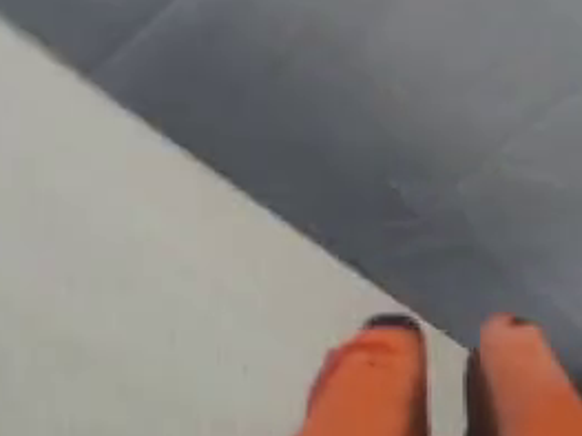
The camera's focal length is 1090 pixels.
Q1. Work out how far the surface at (171, 160) is from the camera's viewpoint.
a. 19.9 centimeters b. 55.3 centimeters c. 11.9 centimeters d. 33.1 centimeters
A1. b. 55.3 centimeters

Q2. Looking from the camera, how much further away is the surface at (381, 71) than the surface at (282, 282)?
a. 12.1 centimeters b. 23.3 centimeters
A2. a. 12.1 centimeters

Q3. Distance of the surface at (171, 160) relative to the surface at (282, 282)?
a. 8.3 centimeters b. 4.0 centimeters
A3. a. 8.3 centimeters

Q4. In this picture, how far from the camera is the surface at (450, 319)?
a. 256.9 centimeters b. 121.7 centimeters c. 176.8 centimeters d. 83.7 centimeters
A4. d. 83.7 centimeters

Q5. I'd like the distance from the camera to the surface at (206, 63).
a. 67.0 centimeters b. 117.3 centimeters
A5. a. 67.0 centimeters

